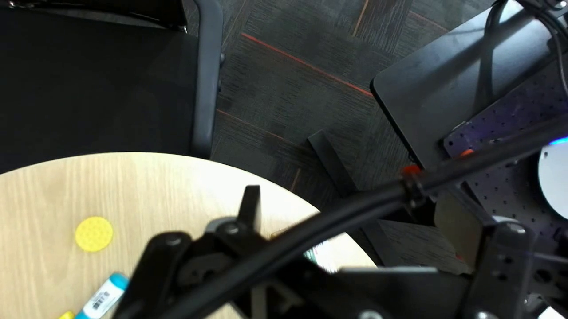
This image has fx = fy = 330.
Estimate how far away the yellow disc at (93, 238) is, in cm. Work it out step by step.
Actual span: about 4.8 cm
Endpoints: (93, 216), (93, 252)
Span in the image = 252 - 216 = 36 px
Distance = focal length * actual span / span in the image = 330 * 4.8 / 36 = 44.0 cm
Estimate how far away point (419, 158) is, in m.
0.52
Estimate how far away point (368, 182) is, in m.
1.33
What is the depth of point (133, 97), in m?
0.74
